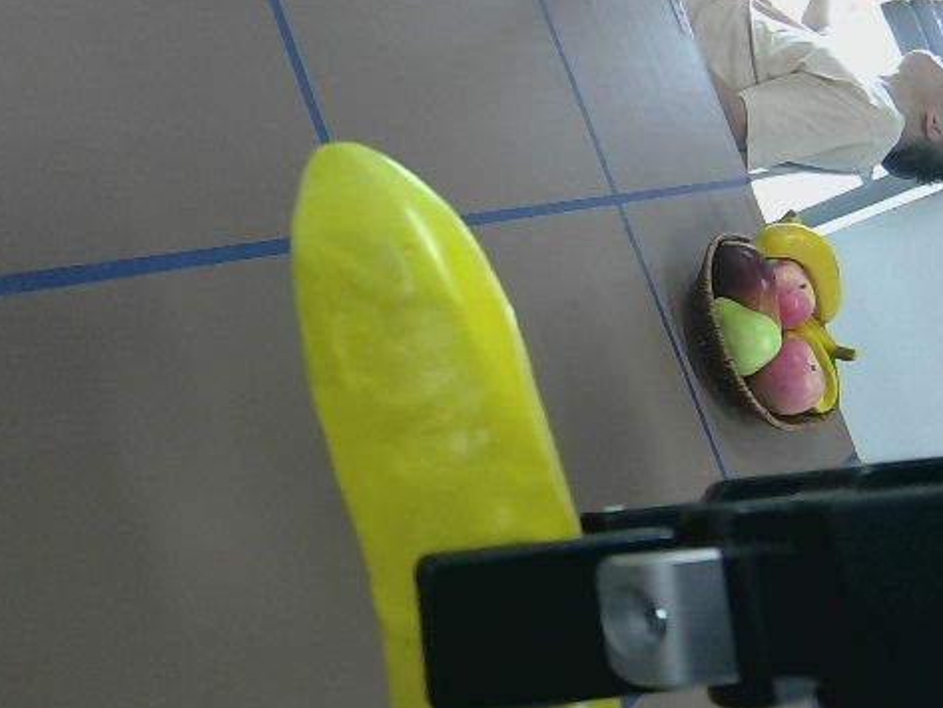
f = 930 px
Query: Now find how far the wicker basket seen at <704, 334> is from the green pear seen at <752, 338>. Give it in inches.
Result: around 2.0 inches
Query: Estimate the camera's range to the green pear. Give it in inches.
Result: around 37.8 inches
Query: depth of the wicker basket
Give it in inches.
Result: around 38.8 inches
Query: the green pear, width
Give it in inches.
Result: around 2.1 inches
